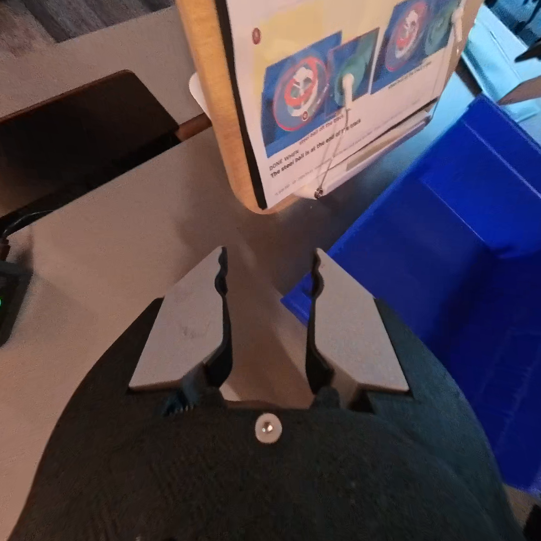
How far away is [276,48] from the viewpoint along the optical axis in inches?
5.49

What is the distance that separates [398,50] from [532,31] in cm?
319.8

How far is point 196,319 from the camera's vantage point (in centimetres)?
8.2

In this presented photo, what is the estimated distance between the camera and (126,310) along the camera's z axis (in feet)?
0.719

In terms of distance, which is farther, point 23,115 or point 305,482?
point 23,115

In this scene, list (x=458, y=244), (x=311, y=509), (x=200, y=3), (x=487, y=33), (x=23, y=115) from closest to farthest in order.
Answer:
1. (x=311, y=509)
2. (x=200, y=3)
3. (x=23, y=115)
4. (x=458, y=244)
5. (x=487, y=33)

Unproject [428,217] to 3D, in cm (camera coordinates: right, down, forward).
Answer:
(21.9, -7.4, 31.3)

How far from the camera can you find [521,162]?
24.6cm

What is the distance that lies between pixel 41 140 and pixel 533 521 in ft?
2.215

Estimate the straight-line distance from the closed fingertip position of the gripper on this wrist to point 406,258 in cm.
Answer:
22.4

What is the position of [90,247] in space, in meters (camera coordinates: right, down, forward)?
(-0.178, -0.022, 0.225)

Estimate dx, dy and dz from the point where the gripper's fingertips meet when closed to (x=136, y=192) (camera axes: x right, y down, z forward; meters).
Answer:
(-0.145, -0.069, 0.093)

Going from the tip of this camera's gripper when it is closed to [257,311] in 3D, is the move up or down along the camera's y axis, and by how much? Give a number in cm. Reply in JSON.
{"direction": "down", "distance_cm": 5.9}

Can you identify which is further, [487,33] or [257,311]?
[487,33]

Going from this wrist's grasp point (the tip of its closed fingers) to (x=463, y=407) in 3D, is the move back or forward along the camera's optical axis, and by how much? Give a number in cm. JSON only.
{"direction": "back", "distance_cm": 9.5}

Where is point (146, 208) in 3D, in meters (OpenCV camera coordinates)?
(-0.133, -0.066, 0.244)

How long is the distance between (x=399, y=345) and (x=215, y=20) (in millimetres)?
172

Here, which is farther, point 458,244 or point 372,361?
point 458,244

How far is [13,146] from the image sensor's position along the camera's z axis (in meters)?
0.230

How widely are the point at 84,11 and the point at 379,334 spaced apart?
1.962 meters

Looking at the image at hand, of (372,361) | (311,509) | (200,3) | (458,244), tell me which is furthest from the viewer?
(458,244)

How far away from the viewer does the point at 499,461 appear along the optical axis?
17.0 cm

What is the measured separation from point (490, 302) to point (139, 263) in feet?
1.338

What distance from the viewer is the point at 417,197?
317mm

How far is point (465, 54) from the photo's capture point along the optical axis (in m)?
0.400

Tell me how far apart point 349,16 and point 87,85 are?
0.286 metres

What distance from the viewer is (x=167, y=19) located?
0.304 m
